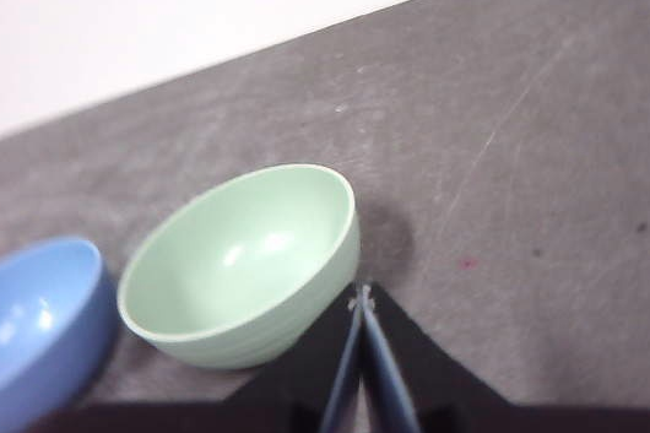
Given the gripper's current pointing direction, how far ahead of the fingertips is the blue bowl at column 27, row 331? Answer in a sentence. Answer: The forward offset of the blue bowl at column 27, row 331 from the gripper's fingertips along the gripper's axis is 205 millimetres.
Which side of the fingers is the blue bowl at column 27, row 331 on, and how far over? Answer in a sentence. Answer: Centering the tool tip on the blue bowl at column 27, row 331 calls for a sideways translation of 230 millimetres left.
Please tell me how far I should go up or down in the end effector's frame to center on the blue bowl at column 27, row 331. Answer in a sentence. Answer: Viewed through the wrist-mounted camera, the blue bowl at column 27, row 331 is displaced vertically from the gripper's boresight by 157 millimetres down.
